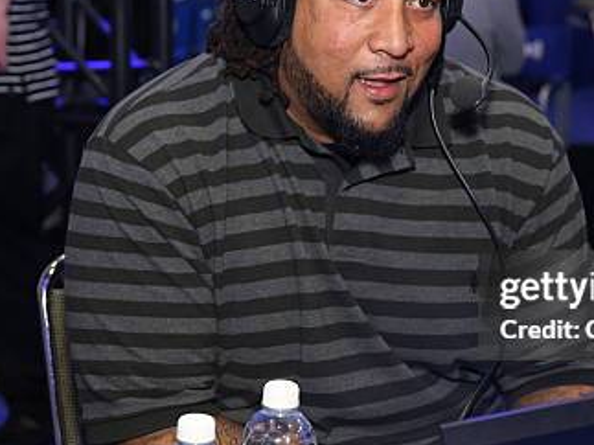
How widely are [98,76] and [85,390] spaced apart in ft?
8.97

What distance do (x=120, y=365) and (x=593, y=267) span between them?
2.00 ft

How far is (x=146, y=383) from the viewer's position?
1721 millimetres

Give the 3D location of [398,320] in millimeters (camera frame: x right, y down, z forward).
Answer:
(118, 115, 1823)

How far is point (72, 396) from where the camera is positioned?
1.83 meters

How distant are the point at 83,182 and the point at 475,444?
788 mm

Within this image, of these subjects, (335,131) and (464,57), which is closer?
(335,131)

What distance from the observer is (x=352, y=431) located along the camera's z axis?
1.81m

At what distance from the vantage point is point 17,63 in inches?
130

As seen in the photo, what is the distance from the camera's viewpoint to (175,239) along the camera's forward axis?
1752mm

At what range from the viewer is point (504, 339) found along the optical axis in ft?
6.15

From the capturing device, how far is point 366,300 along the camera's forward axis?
5.94 ft

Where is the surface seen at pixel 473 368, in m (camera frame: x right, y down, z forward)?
(0.21, 0.18, 1.90)

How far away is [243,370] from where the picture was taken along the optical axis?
1.79 metres

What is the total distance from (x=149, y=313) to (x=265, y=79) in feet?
1.05

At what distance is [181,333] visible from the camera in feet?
5.70

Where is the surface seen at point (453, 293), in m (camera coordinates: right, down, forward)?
(0.19, 0.08, 1.85)

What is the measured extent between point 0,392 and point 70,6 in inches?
60.4

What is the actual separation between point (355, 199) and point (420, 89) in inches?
6.9

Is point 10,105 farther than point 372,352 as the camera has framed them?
Yes

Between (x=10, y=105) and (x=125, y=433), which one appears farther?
(x=10, y=105)
